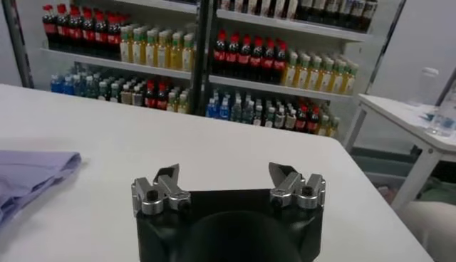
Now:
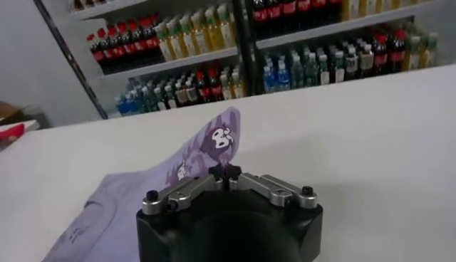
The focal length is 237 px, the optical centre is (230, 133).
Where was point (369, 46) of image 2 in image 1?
[294, 111]
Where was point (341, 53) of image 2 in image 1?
[273, 109]
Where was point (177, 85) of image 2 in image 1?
[124, 87]
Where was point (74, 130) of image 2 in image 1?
[0, 90]
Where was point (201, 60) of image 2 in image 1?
[156, 72]
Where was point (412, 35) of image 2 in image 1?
[324, 114]
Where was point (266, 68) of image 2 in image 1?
[211, 100]
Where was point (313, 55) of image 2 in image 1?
[252, 103]
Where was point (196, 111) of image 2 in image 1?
[136, 111]
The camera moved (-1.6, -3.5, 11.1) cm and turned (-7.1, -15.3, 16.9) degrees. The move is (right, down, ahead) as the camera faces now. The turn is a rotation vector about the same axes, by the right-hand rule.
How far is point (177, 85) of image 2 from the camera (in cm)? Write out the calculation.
Same point in image 1: (124, 87)
Lens distortion: small
Corrected for the turn = (124, 87) rotated by (7.1, 15.3, -16.9) degrees = (179, 83)
Disparity in x = 179 - 177 = 2 px, too small to triangulate
Depth by eye ≈ 142.7 cm
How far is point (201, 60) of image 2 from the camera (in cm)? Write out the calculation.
Same point in image 1: (156, 72)
Lens distortion: small
Corrected for the turn = (156, 72) rotated by (7.1, 15.3, -16.9) degrees = (201, 59)
Disparity in y = 59 - 60 = -1 px, too small to triangulate
Depth by eye ≈ 130.7 cm
